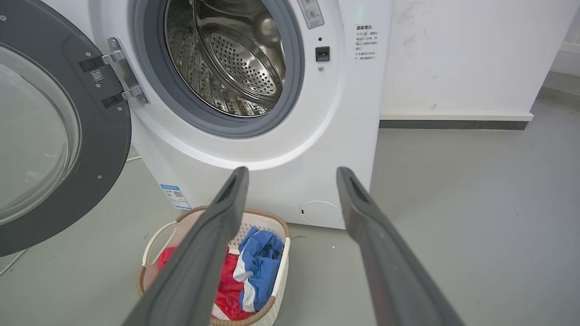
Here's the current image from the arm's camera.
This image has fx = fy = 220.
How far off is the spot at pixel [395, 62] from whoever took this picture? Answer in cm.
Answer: 84.1 centimeters
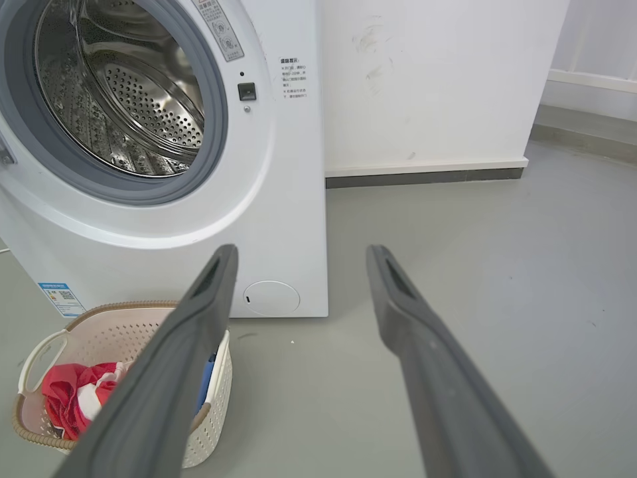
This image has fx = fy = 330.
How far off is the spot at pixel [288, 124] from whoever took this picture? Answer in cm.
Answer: 43.3 centimeters
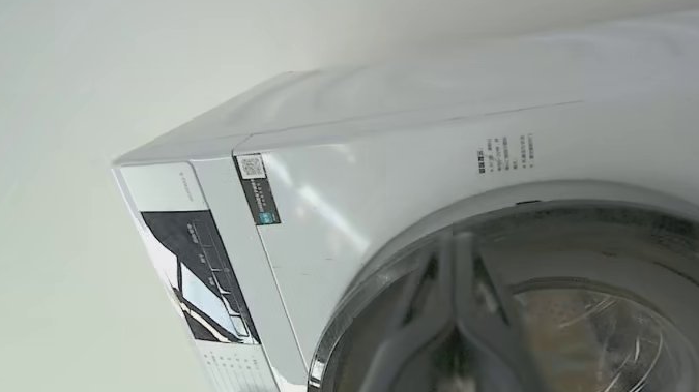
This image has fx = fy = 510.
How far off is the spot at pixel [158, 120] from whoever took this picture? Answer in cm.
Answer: 117.6 centimeters
